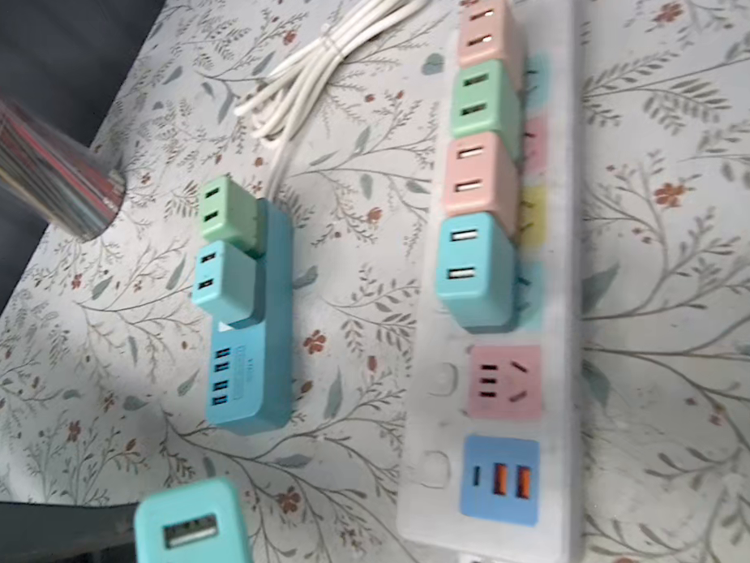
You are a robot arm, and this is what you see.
### Splitting the image with a vertical line between the white power strip and the green plug located at (227, 207), is the white power strip in the left or right part?
right

### Keeping the green plug located at (227, 207) visible while masking the free pink socket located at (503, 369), from which side of the image should a card slide in: left or right?
right

### Would a person facing the camera see the teal plug located at (189, 525) to the left of the free pink socket?
no

### If the photo were flipped upside down, which of the green plug located at (227, 207) or the white power strip would end up nearer the top edge?
the white power strip

### To get the teal plug located at (189, 525) sharp after focusing on the free pink socket, would the focus have to move closer in?
yes

### Plotting raw top-origin pixel (x, y) centers on a standard y-up chart, which point sits nearer the chart's top, the free pink socket or the teal plug located at (189, 525)?
the teal plug

